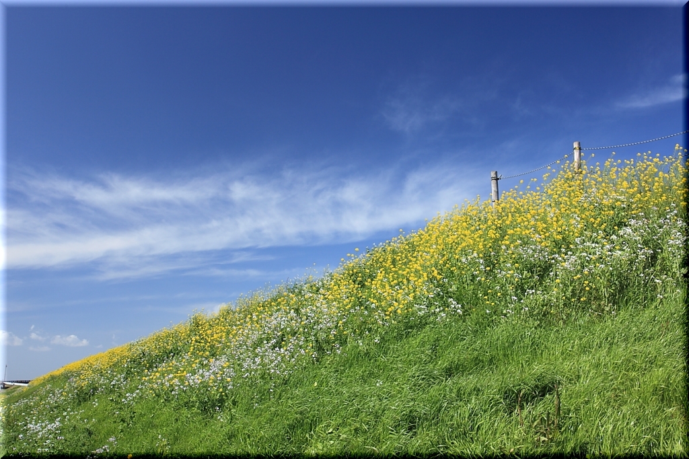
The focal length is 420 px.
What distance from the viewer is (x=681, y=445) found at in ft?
13.1

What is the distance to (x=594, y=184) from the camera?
32.4 feet

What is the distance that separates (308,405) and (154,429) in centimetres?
272

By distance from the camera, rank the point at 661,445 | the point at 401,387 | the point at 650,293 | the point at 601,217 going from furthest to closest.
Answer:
the point at 601,217, the point at 650,293, the point at 401,387, the point at 661,445

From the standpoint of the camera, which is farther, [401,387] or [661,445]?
[401,387]

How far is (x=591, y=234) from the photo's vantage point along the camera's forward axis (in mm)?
7691

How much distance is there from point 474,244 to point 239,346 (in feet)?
16.2

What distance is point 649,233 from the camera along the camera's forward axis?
23.8 feet

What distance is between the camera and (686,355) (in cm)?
477

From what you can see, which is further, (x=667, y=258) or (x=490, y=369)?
(x=667, y=258)

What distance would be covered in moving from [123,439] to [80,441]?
33.8 inches

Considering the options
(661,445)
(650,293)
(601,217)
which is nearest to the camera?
(661,445)

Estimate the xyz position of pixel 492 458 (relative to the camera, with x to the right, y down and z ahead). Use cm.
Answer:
(143, 222, 409)

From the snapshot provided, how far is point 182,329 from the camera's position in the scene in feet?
38.7

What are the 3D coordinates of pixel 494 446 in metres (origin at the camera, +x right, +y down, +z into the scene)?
(1.46, 2.12, 4.12)

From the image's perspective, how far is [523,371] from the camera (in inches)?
193

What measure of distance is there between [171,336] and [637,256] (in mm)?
10787

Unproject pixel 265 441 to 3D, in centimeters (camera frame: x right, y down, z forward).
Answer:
(-92, 247, 492)

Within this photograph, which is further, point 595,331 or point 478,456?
point 595,331

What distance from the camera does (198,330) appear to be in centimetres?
1110

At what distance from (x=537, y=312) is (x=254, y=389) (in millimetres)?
4205

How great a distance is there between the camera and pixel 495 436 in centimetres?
419

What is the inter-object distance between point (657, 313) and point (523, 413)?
2665 mm
